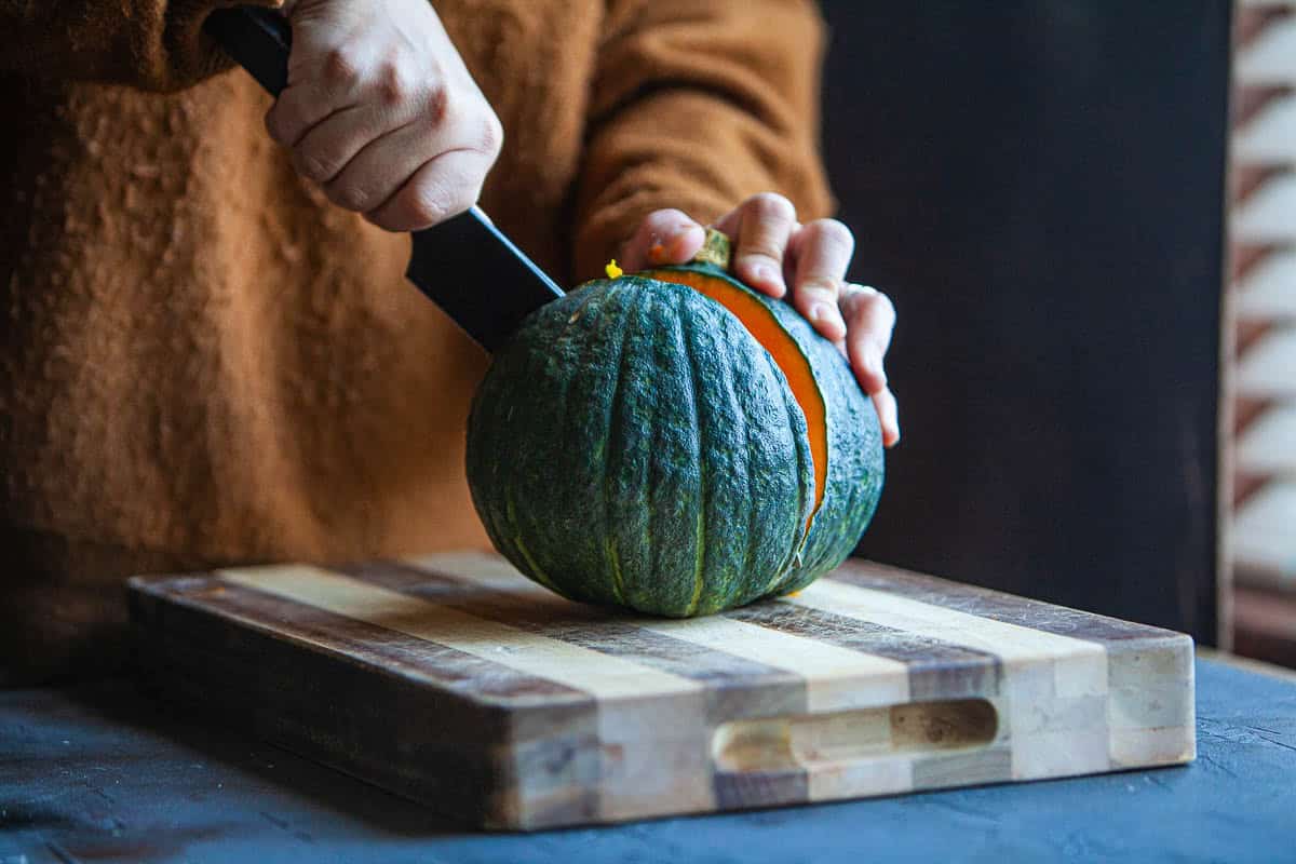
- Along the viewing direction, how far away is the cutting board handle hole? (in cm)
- 85.5 cm
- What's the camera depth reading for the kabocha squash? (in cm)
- 90.4 cm
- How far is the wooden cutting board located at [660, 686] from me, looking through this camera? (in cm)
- 82.7 cm
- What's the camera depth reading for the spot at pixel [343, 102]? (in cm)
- 94.7 cm
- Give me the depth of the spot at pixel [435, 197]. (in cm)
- 97.4 cm
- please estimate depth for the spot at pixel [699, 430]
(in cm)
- 90.9 cm
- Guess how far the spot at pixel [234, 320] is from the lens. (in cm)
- 115.2 cm
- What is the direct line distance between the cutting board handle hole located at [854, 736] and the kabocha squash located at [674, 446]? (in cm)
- 14.3 cm
